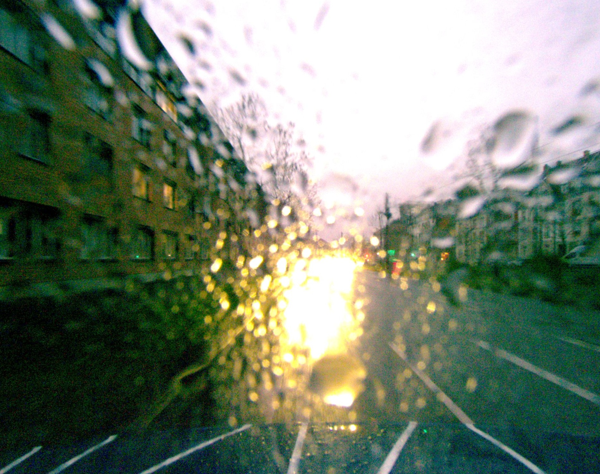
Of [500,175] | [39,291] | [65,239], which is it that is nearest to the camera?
[39,291]

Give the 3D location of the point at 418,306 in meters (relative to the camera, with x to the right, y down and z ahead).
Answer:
(3.98, 2.35, 10.51)

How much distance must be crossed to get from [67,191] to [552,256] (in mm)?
65342

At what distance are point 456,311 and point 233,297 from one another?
314 inches

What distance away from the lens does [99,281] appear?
14462 mm

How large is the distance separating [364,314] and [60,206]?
12028 mm

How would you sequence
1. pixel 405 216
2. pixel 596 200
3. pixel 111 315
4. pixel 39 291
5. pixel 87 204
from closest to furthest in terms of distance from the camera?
pixel 111 315
pixel 39 291
pixel 87 204
pixel 405 216
pixel 596 200

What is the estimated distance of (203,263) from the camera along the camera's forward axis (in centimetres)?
2822

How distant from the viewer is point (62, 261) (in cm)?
1248

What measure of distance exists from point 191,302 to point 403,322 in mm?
6938

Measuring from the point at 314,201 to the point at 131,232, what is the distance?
1542cm

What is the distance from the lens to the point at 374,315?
9389mm

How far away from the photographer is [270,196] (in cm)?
2919

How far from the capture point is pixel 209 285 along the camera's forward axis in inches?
695

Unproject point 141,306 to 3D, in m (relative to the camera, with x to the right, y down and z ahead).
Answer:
(-5.03, 2.23, 10.16)

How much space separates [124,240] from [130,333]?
38.7ft

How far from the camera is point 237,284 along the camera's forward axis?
18.1 meters

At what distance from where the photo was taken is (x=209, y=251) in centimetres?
3111

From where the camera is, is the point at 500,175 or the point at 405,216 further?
the point at 405,216

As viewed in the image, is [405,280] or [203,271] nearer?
[405,280]

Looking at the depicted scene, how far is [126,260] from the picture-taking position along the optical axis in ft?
55.6

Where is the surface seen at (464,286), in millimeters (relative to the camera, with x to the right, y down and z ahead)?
(7976, 2438, 15195)

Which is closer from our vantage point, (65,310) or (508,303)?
(65,310)
